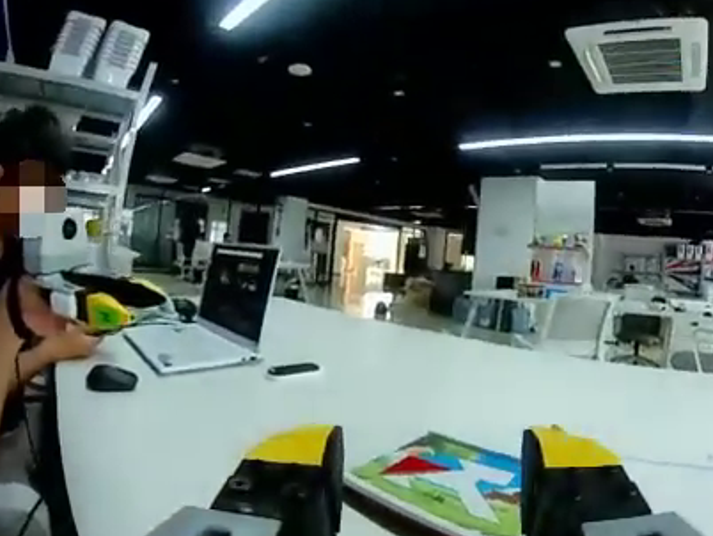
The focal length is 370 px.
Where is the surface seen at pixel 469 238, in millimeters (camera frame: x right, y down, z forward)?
(1718, -450, 5552)

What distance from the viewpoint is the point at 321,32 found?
2.594m

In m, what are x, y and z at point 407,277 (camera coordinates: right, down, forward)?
(0.738, 0.143, 5.462)

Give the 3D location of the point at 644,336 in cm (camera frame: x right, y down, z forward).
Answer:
(258.1, 66.6, 263.7)

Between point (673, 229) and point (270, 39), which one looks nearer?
point (270, 39)

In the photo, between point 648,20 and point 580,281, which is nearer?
point 648,20

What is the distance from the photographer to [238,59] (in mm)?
3099

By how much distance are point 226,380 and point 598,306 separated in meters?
2.022

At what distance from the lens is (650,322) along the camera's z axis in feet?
8.567

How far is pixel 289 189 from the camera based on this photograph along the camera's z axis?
18.453 ft

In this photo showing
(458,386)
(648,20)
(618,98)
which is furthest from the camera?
(618,98)

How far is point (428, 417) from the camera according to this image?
58.0 cm

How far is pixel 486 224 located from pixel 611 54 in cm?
375.8

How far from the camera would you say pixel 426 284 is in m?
5.493

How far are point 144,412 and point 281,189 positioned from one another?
212.94 inches

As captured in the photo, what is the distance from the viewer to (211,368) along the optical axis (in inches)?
28.80

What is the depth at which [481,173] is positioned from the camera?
5419mm

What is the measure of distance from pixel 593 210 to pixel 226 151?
5.139 meters

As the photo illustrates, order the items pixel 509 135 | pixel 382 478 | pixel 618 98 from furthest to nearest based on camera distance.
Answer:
pixel 509 135, pixel 618 98, pixel 382 478

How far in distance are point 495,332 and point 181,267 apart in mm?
4843

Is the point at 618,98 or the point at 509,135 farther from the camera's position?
the point at 509,135

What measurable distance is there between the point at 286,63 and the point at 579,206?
3.453 metres

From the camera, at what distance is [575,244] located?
3.520 m
